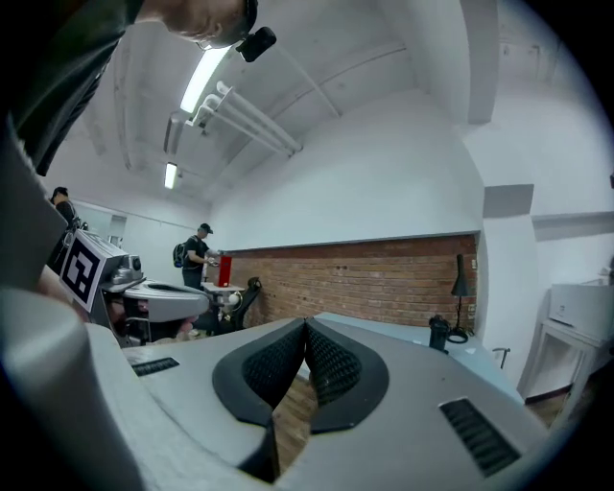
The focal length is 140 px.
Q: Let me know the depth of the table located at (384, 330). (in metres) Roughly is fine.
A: 0.9
